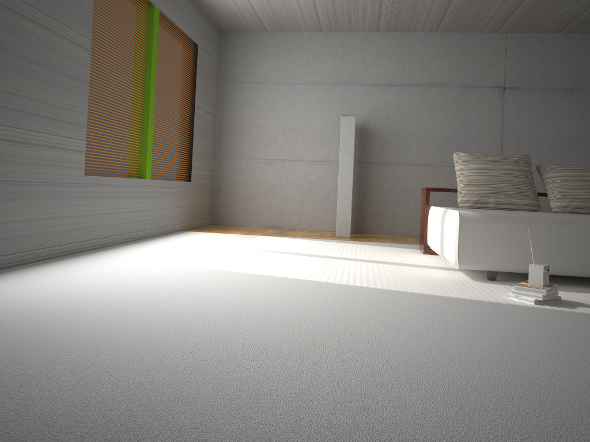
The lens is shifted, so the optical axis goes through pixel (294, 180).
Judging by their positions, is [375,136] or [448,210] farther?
[375,136]

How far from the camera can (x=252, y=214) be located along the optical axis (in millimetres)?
8124

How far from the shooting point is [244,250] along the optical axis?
509cm

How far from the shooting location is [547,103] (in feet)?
24.9

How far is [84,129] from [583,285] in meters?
4.21

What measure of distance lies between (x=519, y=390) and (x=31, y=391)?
5.02 feet

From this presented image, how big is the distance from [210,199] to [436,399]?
6.79m

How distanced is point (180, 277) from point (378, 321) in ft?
4.97

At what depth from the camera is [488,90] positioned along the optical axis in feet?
25.3

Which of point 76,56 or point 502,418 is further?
point 76,56

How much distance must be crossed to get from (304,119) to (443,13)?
2544mm

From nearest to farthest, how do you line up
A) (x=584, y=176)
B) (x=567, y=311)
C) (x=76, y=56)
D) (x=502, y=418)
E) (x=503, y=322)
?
(x=502, y=418) < (x=503, y=322) < (x=567, y=311) < (x=76, y=56) < (x=584, y=176)

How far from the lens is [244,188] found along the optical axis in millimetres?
8153

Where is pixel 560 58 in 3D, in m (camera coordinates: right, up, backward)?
(3.96, 1.81, -7.59)

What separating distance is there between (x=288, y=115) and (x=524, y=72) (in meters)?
3.62

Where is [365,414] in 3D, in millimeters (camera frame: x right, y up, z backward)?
(199, -665, -1448)

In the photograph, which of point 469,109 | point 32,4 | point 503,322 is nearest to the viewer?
point 503,322

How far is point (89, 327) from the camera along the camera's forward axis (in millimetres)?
2175

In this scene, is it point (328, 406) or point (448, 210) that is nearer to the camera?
point (328, 406)

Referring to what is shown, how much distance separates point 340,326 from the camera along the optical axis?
2.38 meters

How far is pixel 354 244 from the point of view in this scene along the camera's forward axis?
6.08 m

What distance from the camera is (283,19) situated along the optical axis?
7575 millimetres

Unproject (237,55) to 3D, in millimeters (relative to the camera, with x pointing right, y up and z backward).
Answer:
(-925, 2014, -8214)
